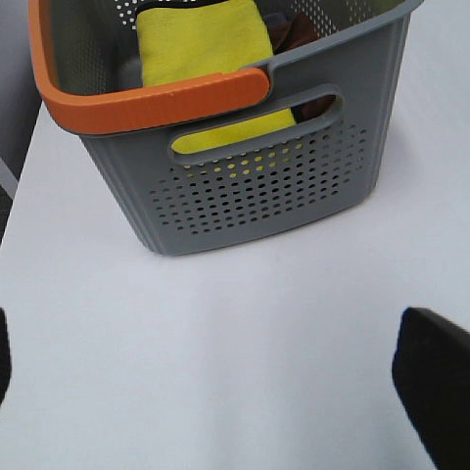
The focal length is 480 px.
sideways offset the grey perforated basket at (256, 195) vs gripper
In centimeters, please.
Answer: 4.4 right
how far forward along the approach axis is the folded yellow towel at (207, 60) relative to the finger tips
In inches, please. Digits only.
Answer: 16.4
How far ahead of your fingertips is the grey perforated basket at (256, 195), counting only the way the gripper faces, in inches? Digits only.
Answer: 10.2
